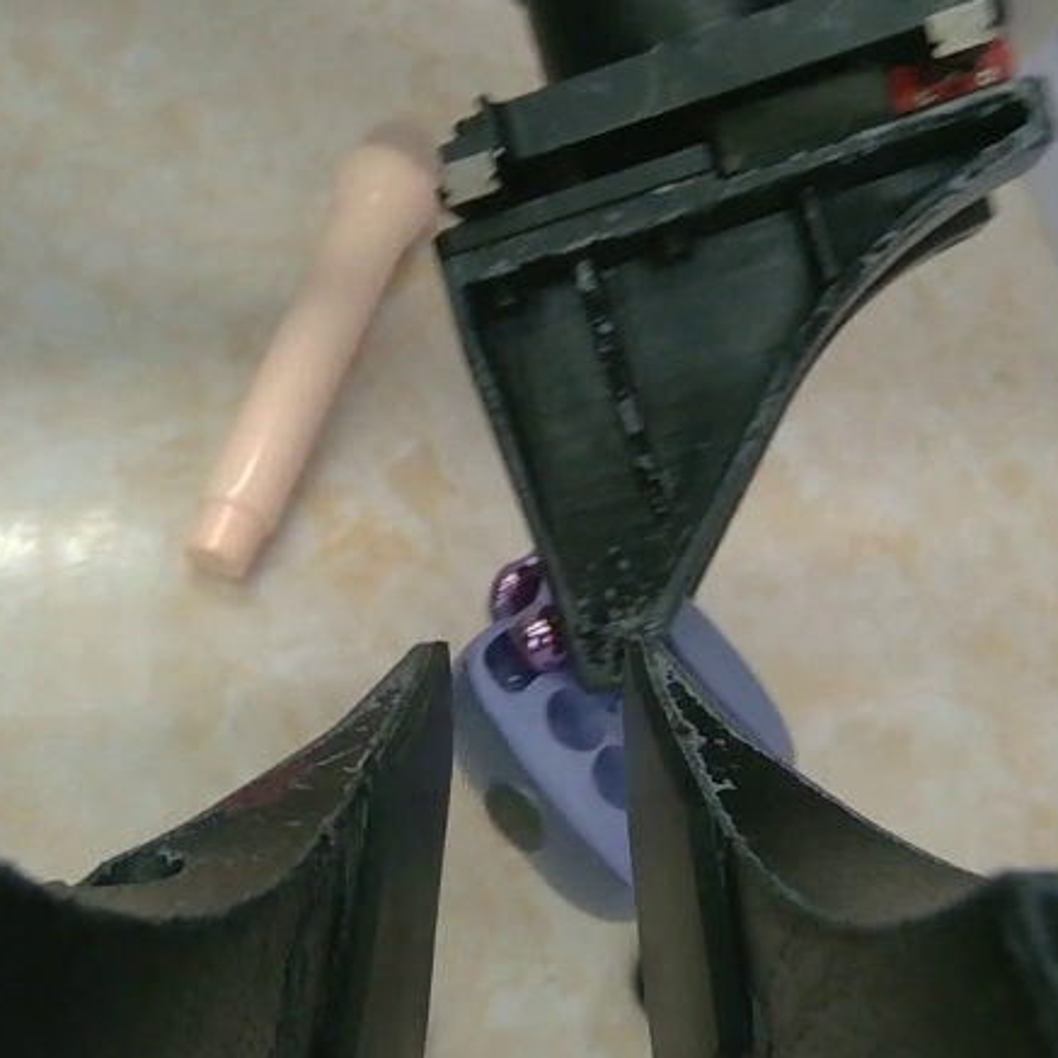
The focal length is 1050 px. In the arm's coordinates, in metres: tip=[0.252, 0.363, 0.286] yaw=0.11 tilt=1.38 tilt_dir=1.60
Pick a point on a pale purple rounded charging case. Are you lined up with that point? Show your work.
Pale purple rounded charging case: at (533, 725)
Where the gripper would land if it went straight down: (268, 921)
Offset right in the picture ~ 0.017 m
Offset up in the picture ~ 0.007 m
Picture right, in the arm's axes = (cos(yaw), sin(yaw)) = (cos(0.11), sin(0.11)) = (0.994, 0.110)
Picture up, in the arm's axes = (-sin(yaw), cos(yaw)) = (-0.110, 0.994)
Move = offset right * picture right + offset up * picture up = 0.017 * (0.994, 0.110) + 0.007 * (-0.110, 0.994) = (0.016, 0.009) m
Target = tip + move = (0.252, 0.363) + (0.016, 0.009) = (0.268, 0.372) m
Distance to move = sqrt(0.016**2 + 0.009**2) = 0.018 m
Lined up (within 0.02 m)? 0.018 < 0.02, so yes
